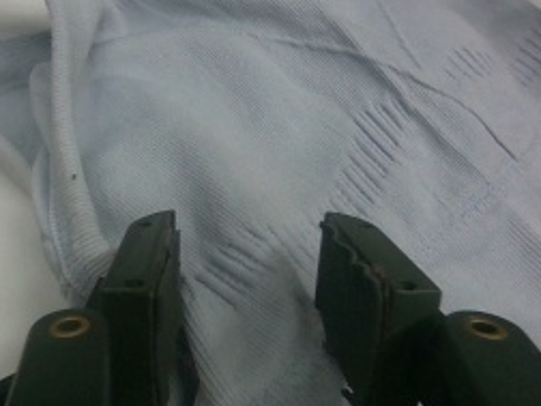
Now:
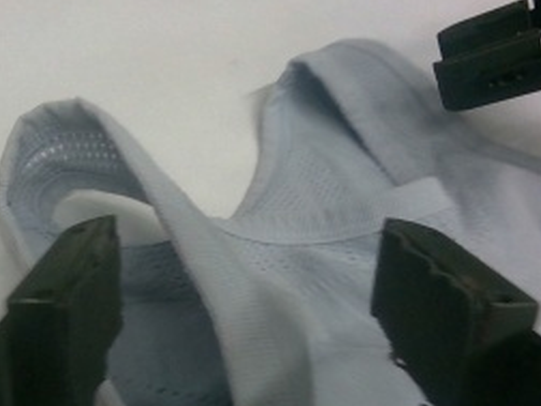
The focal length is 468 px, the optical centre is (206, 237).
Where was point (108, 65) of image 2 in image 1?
out of view
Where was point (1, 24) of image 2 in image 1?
out of view
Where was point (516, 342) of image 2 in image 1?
on the gripper
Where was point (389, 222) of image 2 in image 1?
on the gripper
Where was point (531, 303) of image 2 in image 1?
on the gripper
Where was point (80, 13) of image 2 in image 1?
out of view
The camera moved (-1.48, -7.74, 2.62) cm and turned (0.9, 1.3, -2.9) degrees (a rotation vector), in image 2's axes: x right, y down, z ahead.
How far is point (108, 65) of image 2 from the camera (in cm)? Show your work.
In image 1: out of view, so can't triangulate
Depth ≈ 24.5 cm
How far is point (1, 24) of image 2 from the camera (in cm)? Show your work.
In image 1: out of view, so can't triangulate
Depth ≈ 24.7 cm
